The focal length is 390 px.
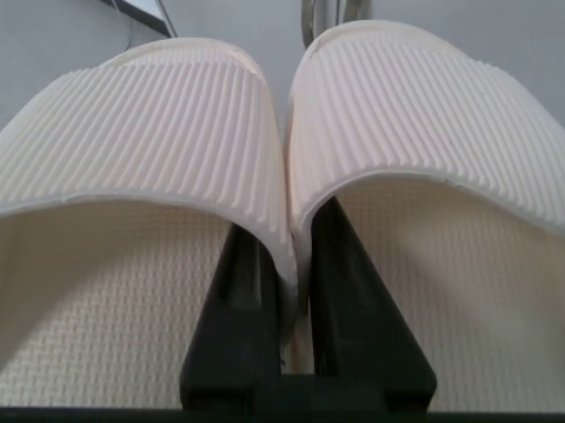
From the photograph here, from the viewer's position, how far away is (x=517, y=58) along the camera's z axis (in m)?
0.283

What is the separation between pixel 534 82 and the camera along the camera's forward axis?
29.2 centimetres

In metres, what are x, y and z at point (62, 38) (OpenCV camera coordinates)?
(-0.761, -0.601, 1.269)

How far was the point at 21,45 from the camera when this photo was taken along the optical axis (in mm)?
1285

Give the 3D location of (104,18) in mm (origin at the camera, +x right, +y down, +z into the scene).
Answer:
(-614, -665, 1269)

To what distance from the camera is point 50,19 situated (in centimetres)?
129.9

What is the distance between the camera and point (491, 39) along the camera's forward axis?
0.283m

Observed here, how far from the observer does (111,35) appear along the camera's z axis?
124.7 cm

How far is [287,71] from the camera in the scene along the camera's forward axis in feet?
1.539

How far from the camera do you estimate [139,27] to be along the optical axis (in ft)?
4.073

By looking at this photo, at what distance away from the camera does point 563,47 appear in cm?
26.1
